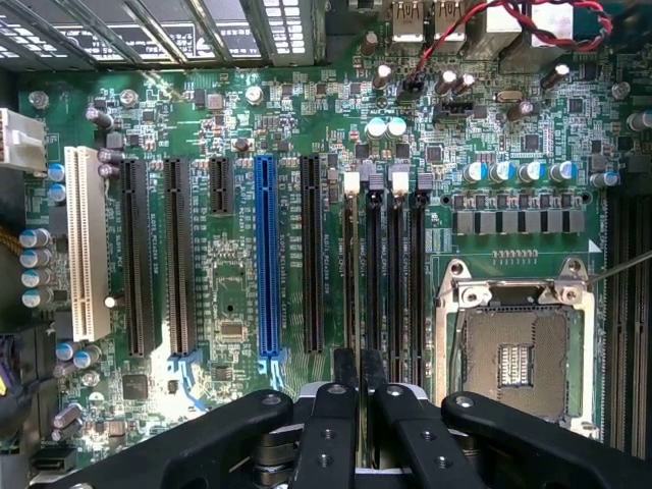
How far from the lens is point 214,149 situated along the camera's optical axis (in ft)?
0.619

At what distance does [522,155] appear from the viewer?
188 mm

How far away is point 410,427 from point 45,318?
18.3 cm

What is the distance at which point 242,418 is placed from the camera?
0.093 m

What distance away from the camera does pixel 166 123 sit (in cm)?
18.8

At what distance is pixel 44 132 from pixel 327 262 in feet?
0.480

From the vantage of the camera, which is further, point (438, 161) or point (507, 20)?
point (438, 161)

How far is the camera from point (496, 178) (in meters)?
0.184

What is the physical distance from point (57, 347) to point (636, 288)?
276mm

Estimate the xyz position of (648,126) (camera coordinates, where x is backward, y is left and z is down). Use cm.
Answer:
(-18.3, -14.9, -5.6)

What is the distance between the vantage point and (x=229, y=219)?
191mm

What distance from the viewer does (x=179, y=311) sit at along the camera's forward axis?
18.8 cm

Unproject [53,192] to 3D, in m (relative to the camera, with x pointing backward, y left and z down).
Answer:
(-0.182, 0.125, -0.026)

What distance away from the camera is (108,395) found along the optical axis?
0.194 metres

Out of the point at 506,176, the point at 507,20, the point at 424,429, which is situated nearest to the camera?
the point at 424,429

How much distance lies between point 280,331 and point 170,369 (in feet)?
0.189

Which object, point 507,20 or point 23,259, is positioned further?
point 23,259
